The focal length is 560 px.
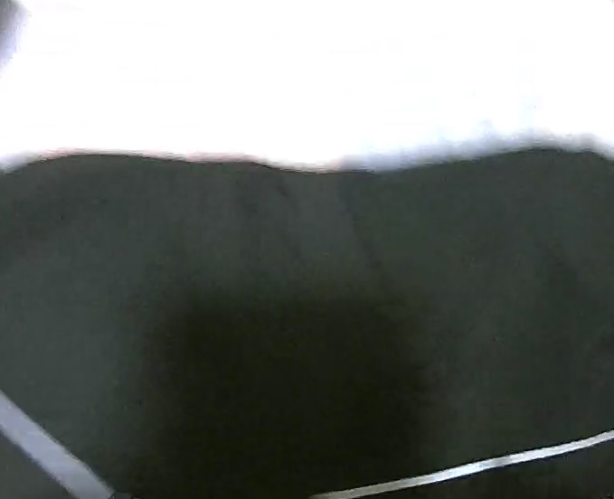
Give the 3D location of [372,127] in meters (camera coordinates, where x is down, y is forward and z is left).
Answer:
(-0.060, 0.267, -0.030)

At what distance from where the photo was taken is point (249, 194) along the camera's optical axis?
0.21 meters

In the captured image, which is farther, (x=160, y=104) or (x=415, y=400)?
(x=160, y=104)

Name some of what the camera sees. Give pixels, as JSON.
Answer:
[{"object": "black jacket", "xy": [228, 372]}, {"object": "wider grey band", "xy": [7, 408]}]

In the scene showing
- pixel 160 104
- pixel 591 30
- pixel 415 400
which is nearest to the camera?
pixel 415 400

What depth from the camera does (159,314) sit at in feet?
0.60

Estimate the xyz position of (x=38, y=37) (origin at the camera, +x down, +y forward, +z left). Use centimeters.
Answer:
(-13.1, 29.0, 16.2)

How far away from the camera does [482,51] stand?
30.4 centimetres

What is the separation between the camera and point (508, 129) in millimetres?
274

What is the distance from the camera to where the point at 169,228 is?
199mm

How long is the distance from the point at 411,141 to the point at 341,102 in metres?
0.04

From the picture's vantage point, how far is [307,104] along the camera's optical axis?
27.2 centimetres

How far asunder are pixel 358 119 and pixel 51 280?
16.0 cm

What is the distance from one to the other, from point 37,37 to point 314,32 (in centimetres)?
16.4

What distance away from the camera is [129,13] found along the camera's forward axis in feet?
0.98

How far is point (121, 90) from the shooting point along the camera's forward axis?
0.889 feet

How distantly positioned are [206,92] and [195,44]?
39 mm

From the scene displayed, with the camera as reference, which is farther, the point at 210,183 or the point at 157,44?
the point at 157,44
